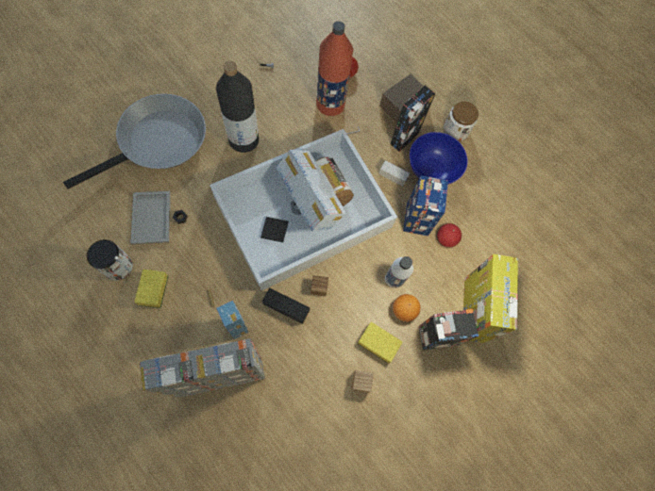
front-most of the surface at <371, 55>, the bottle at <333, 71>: The bottle at <333, 71>
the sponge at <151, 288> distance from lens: 1.22 meters
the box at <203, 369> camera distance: 0.90 meters
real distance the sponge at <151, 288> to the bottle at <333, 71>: 0.73 meters
